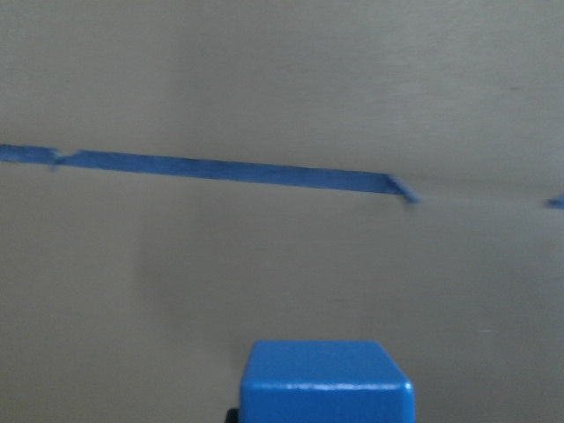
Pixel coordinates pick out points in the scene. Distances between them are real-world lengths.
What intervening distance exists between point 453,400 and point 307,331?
3.04 inches

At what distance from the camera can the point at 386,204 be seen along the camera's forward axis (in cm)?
21.2

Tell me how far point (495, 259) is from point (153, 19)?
229mm

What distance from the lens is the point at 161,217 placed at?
0.225 meters

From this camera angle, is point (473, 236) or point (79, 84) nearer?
point (473, 236)

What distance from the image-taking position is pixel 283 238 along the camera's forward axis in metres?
0.216

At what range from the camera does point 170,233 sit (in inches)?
8.80

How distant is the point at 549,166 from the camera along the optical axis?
0.203 m

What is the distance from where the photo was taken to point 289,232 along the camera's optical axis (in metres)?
0.216

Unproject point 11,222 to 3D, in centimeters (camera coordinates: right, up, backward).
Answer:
(-15.7, -0.7, -23.5)

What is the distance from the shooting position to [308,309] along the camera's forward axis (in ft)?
0.688

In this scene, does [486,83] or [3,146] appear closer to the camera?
[486,83]

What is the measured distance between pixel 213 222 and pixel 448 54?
0.507 ft

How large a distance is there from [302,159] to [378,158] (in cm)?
4.0

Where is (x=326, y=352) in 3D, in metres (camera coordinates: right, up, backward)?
(0.015, -0.047, -0.135)

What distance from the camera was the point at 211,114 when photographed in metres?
0.228

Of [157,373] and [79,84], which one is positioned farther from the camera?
[79,84]

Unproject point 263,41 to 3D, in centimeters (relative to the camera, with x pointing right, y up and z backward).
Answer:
(-1.1, 9.4, -22.8)

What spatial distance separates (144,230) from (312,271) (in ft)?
0.312

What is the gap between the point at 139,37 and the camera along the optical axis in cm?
23.7

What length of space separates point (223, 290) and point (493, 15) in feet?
0.670
